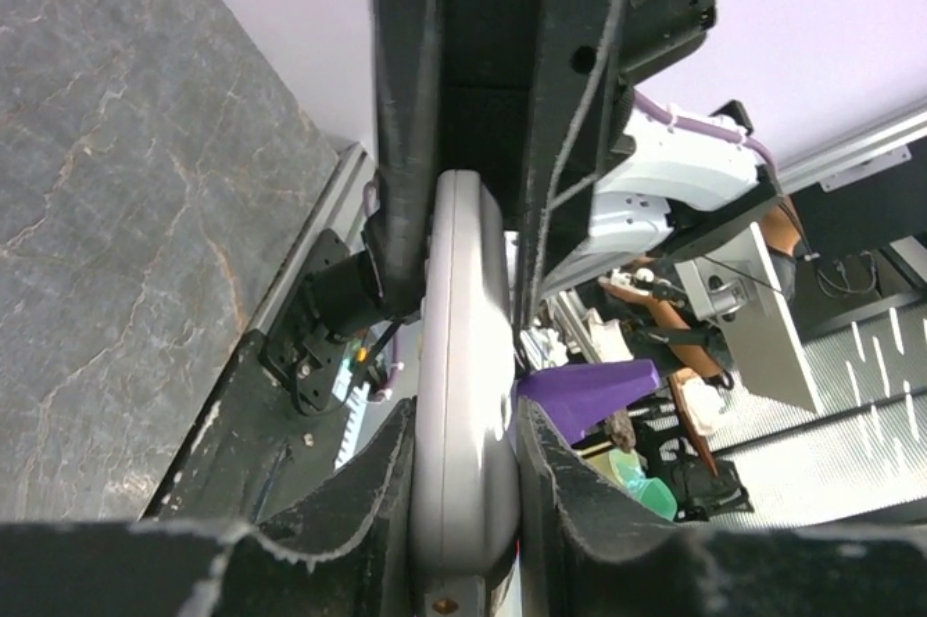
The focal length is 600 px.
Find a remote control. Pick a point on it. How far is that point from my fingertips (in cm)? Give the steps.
Where the fingertips would meet: pixel (469, 412), depth: about 14.9 cm
Remote control: pixel (461, 277), depth: about 14.5 cm
Ahead = object depth - fingertip depth = 14.5 - 14.9 = -0.4 cm
Right of the fingertips: about -0.2 cm
Down from the fingertips: about -3.3 cm
Distance = sqrt(ahead^2 + right^2 + down^2) = sqrt((-0.4)^2 + (-0.2)^2 + (-3.3)^2) = 3.3 cm
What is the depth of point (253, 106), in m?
0.57
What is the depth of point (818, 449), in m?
3.92
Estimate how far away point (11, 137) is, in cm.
33.4
